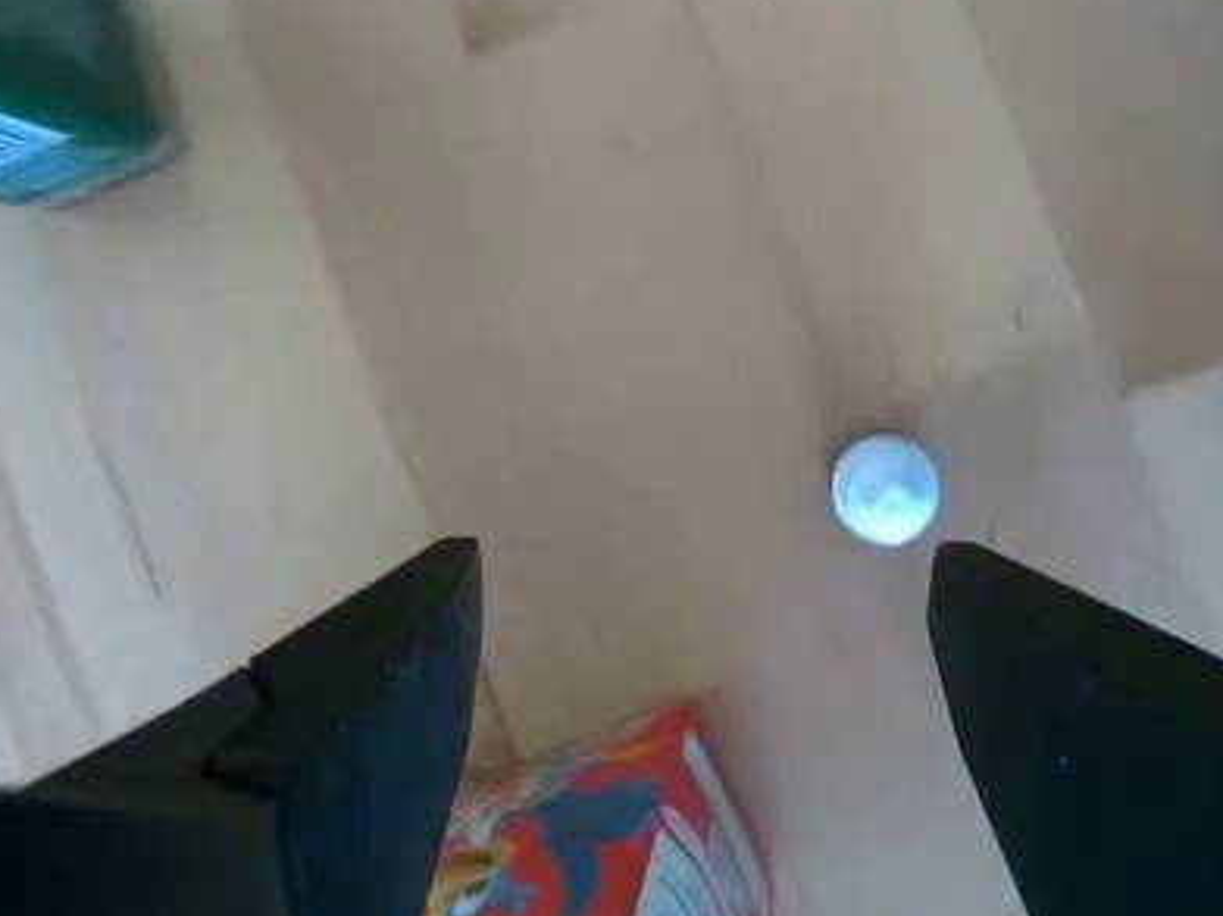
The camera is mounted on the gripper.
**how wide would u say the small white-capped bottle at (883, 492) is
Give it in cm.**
1.8

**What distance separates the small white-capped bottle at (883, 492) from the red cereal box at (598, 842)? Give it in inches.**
2.8

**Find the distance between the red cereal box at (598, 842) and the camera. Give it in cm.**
15.5

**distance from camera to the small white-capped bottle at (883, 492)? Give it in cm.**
16.8

